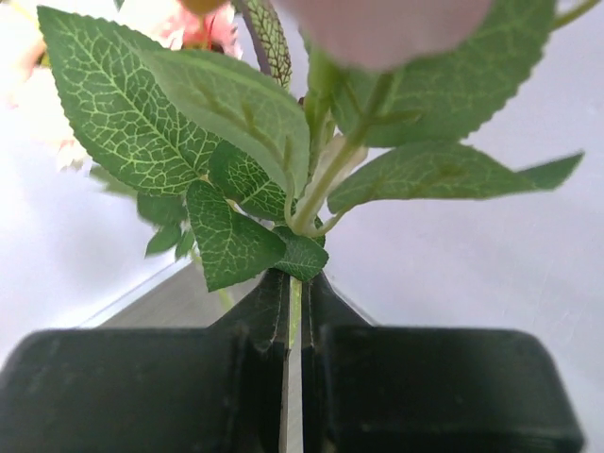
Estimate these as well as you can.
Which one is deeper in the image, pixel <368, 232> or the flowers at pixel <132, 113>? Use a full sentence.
Comparing the flowers at pixel <132, 113> with pixel <368, 232>, the object at greater depth is pixel <368, 232>.
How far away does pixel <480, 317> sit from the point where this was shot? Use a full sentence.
From the lens, pixel <480, 317> is about 15.7 inches away.
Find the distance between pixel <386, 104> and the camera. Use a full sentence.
Pixel <386, 104> sits 3.1 inches from the camera.
